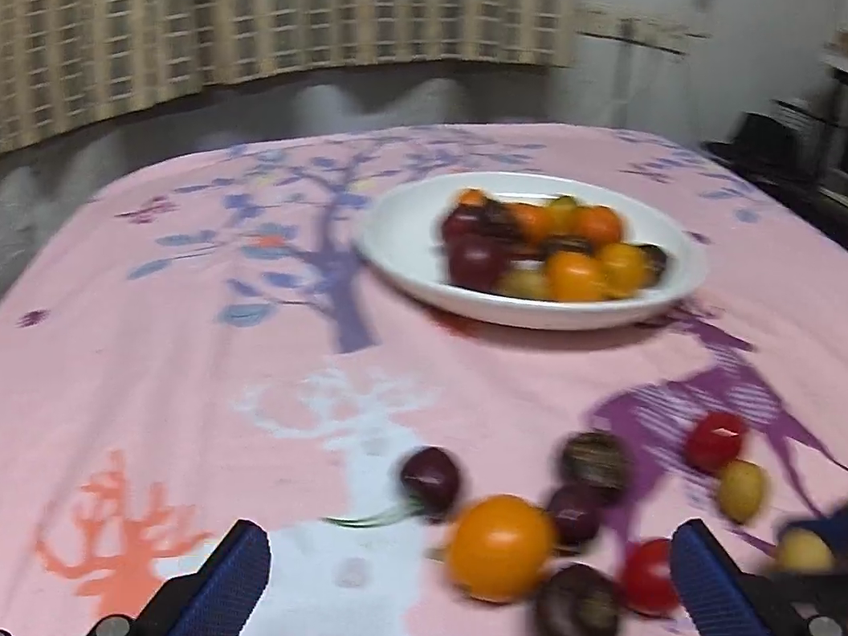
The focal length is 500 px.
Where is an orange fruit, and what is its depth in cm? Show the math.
Position in the image: (503, 540)
Edges: (475, 597), (522, 500)
Size in pixels = sqrt((522 - 475)^2 + (597 - 500)^2) = 108 px
True size ≈ 3.8 cm
Distance from the camera = focal length * true size / size in pixels = 500 * 3.8 / 108 = 17.6 cm
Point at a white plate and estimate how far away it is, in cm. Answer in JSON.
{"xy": [400, 239], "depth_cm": 36.4}
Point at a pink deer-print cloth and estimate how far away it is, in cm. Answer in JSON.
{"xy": [199, 359], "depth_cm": 26.2}
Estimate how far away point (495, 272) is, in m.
0.298
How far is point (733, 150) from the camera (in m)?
1.100
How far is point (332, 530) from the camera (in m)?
0.192
